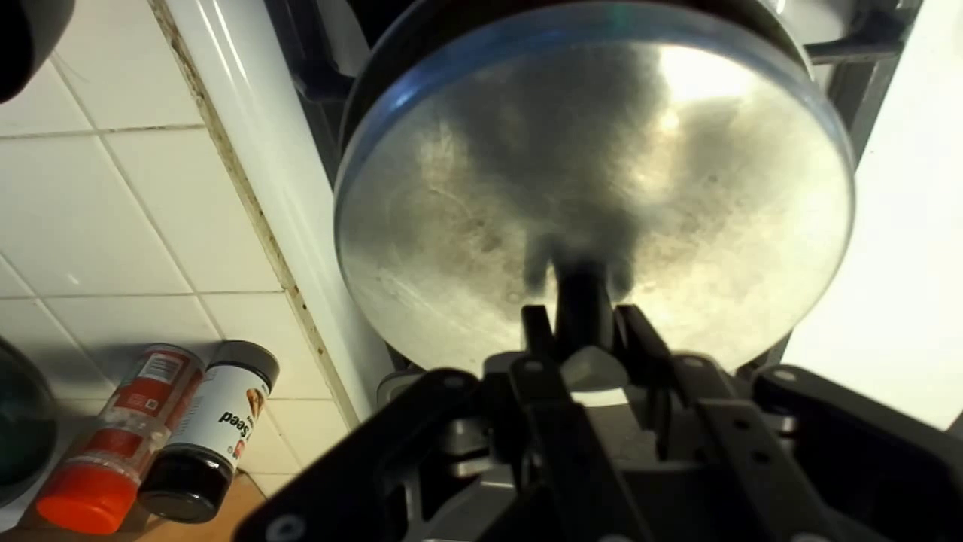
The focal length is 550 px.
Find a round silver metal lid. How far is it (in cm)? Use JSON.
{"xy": [594, 195], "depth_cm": 14.9}
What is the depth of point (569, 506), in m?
0.077
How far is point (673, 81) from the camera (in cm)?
12.6
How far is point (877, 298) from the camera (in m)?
0.328
